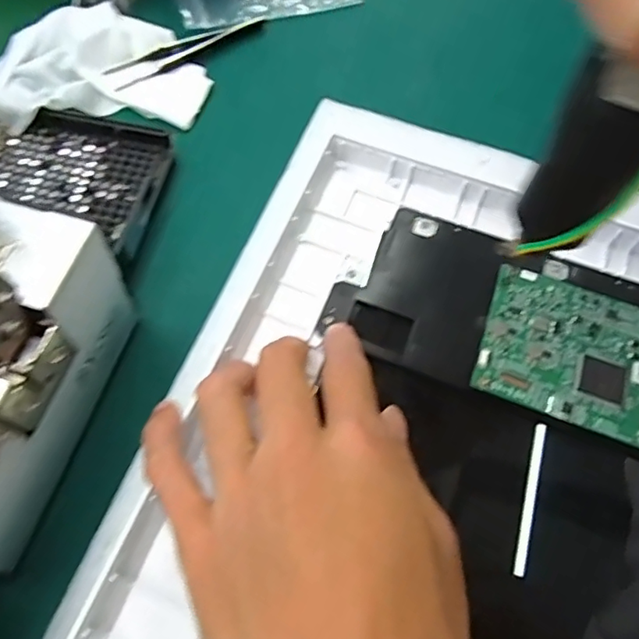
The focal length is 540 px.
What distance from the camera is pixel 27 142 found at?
29.8 centimetres

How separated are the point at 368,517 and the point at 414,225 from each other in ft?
0.573

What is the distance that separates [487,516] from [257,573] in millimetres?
374

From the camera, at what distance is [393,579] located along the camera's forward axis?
148mm

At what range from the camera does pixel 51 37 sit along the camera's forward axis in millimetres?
338

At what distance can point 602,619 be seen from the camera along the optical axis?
0.394m

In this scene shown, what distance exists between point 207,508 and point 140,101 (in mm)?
262

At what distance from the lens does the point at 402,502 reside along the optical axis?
0.541ft

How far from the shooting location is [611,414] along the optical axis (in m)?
0.242

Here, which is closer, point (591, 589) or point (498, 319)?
point (498, 319)

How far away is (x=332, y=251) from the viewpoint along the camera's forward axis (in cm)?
28.1

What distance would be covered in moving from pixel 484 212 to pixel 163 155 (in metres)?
0.183

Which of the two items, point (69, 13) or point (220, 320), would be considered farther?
point (69, 13)

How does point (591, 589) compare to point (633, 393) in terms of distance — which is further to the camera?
point (591, 589)

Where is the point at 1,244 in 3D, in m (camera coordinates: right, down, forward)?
(-0.115, -0.027, 0.192)

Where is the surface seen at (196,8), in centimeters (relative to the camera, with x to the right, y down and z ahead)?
(-8.6, -21.7, 37.2)

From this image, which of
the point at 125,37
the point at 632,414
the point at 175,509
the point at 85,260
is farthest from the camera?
the point at 125,37

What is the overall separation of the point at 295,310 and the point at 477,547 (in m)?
0.323

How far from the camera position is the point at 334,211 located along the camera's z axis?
0.292m

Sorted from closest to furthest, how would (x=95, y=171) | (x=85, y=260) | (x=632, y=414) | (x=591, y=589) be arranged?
(x=85, y=260) < (x=632, y=414) < (x=95, y=171) < (x=591, y=589)

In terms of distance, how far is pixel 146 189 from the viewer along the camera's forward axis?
0.946 feet

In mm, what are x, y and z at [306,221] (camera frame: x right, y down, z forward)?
(-7, -52, 287)

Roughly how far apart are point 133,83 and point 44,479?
24.6 cm
